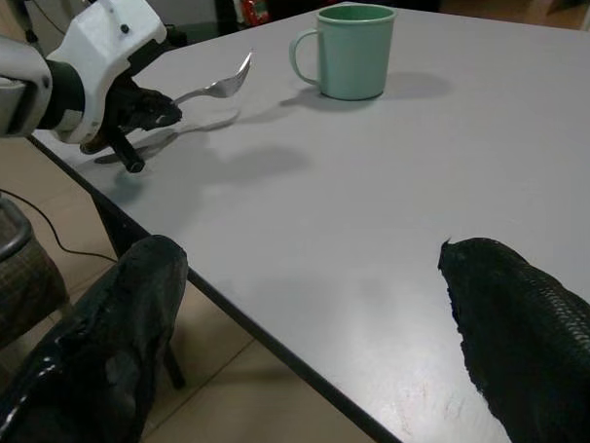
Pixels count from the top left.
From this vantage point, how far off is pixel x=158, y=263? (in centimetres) I'd say 8 cm.
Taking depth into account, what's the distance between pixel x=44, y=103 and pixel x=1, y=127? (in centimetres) It comes to 3 cm.
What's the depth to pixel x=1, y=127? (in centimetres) That's 23 cm.
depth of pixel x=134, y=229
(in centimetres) That's 28 cm.
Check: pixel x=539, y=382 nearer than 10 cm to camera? yes
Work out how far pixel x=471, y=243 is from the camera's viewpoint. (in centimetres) I'd estimate 9 cm.
